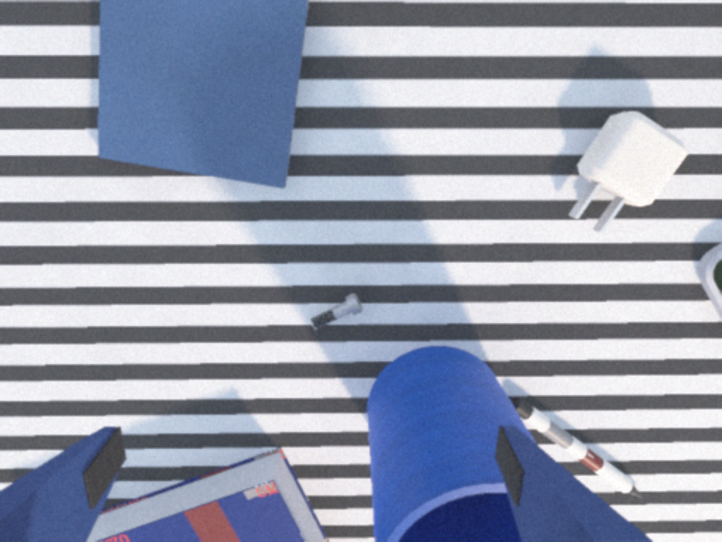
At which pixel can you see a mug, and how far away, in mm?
(439,449), 148 mm

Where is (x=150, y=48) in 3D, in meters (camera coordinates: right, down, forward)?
(-0.081, -0.085, 0.176)

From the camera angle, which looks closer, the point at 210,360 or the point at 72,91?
the point at 72,91

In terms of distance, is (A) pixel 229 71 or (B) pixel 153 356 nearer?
(A) pixel 229 71

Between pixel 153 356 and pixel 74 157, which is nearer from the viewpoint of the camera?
pixel 74 157

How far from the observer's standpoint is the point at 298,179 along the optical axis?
19.6 cm

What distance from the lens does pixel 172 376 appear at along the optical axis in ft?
0.723

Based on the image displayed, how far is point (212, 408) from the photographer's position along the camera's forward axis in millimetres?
226

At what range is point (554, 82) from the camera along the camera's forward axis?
188 millimetres

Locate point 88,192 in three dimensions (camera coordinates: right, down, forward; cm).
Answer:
(-11.7, -3.4, 19.6)

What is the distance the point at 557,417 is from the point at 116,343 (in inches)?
8.57

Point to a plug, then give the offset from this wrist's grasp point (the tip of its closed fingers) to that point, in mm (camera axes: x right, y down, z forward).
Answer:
[628, 164], offset (118, -89, 52)

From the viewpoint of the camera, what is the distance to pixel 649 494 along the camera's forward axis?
0.800 feet

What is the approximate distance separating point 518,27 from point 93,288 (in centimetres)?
21.3

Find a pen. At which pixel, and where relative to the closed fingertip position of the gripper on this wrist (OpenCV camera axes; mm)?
[574,446], offset (119, 39, 100)

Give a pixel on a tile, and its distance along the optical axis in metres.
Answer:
(200, 85), 0.180 metres

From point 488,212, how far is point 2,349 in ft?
0.766

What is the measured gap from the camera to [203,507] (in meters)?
0.212

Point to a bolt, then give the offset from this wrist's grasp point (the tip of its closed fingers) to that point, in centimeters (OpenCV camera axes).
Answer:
[337, 312], offset (0.3, -2.8, 7.9)

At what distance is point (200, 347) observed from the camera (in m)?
0.217

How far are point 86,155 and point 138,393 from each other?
11.2cm

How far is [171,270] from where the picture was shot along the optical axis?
0.677ft
